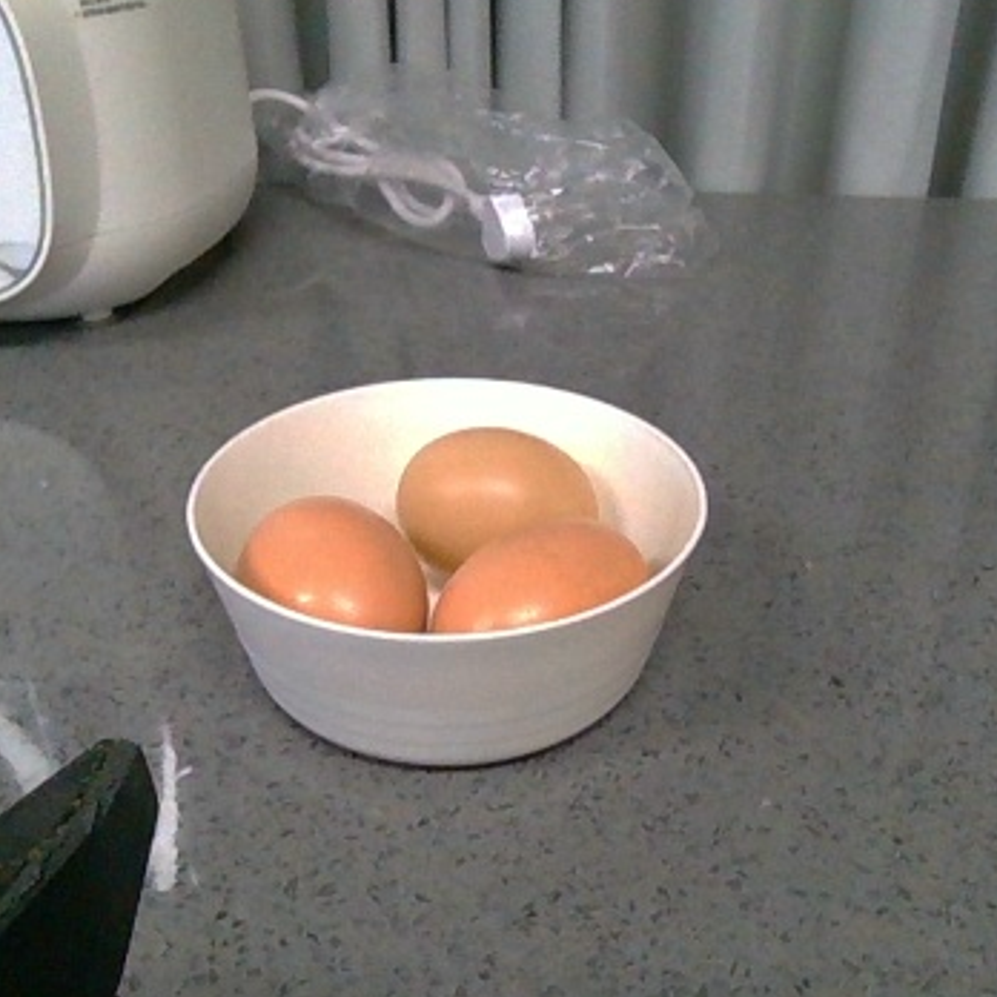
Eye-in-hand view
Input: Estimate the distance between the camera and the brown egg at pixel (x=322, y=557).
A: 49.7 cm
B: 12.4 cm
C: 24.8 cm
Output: C
